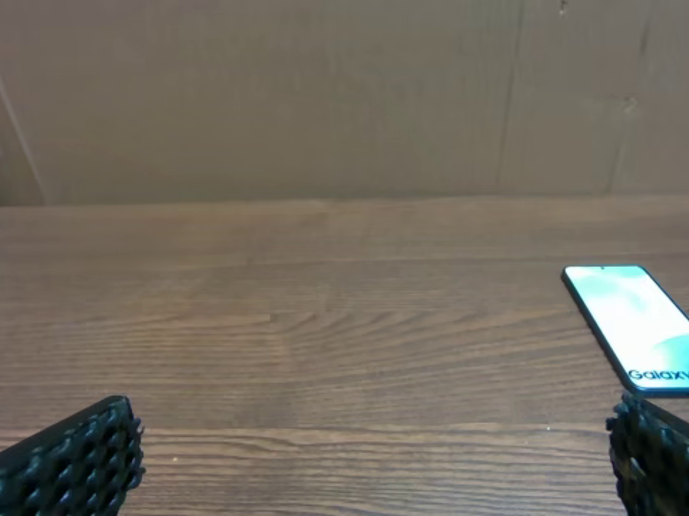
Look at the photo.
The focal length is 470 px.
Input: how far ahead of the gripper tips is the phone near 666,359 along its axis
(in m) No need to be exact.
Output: 0.20 m.
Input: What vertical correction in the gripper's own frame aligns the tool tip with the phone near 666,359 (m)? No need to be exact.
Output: Down 0.14 m.
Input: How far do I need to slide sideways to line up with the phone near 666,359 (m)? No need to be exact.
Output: Right 0.22 m.
